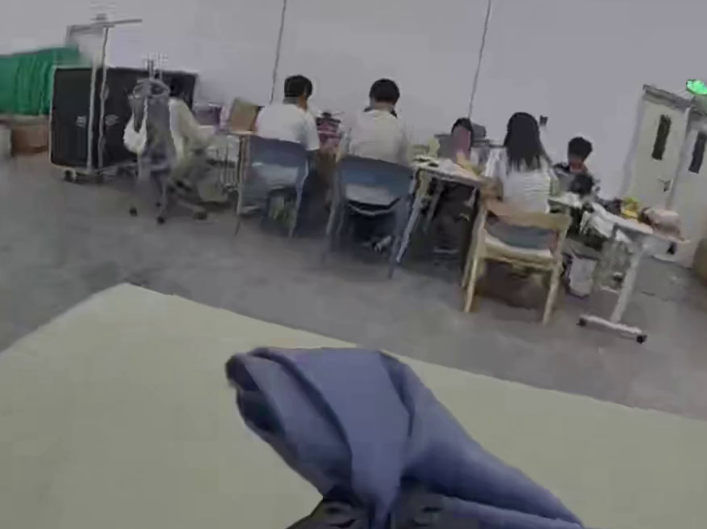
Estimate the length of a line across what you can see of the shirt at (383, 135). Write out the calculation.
Physical size ≈ 38.7 cm
Edges: (346, 129), (406, 139)
Size in pixels = √((406 − 346)² + (139 − 129)²) = 61 px
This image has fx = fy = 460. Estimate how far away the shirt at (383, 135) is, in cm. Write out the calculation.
Distance = focal length × physical size ÷ size in pixels = 460 × 38.7 ÷ 61 = 291.8 cm
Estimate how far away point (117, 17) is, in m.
5.504
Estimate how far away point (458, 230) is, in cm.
441.4
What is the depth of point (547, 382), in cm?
214.6
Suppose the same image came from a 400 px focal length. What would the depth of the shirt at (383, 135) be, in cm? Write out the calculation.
Distance = focal length × physical size ÷ size in pixels = 400 × 38.7 ÷ 61 = 253.8 cm
